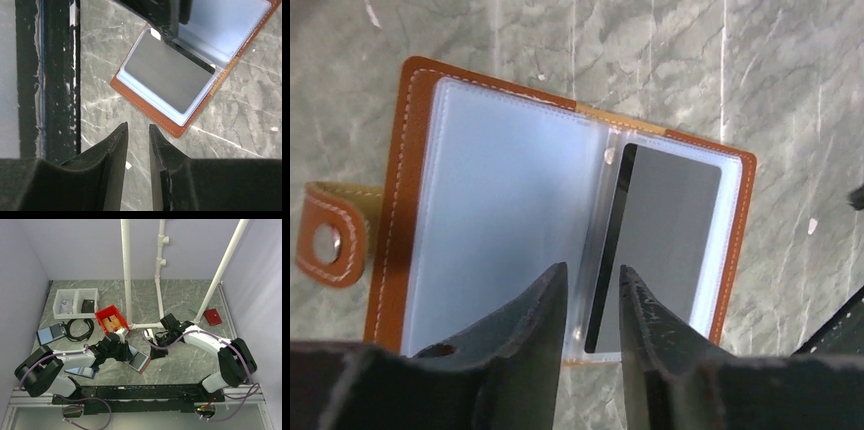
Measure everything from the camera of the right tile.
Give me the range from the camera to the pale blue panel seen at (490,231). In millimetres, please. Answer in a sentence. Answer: From where the picture was taken, the pale blue panel seen at (490,231) is about 149 mm away.
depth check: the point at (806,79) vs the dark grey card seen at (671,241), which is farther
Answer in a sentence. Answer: Of the pair the point at (806,79) and the dark grey card seen at (671,241), the one farther out is the point at (806,79).
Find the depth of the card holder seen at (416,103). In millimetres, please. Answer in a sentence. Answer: Measured from the camera, the card holder seen at (416,103) is 132 mm away.
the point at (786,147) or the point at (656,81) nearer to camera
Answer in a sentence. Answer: Comparing how far the point at (786,147) and the point at (656,81) are from the camera, the nearer is the point at (656,81).
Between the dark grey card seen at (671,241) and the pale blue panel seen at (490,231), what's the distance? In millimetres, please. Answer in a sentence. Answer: The vector from the dark grey card seen at (671,241) to the pale blue panel seen at (490,231) has a length of 80 mm.
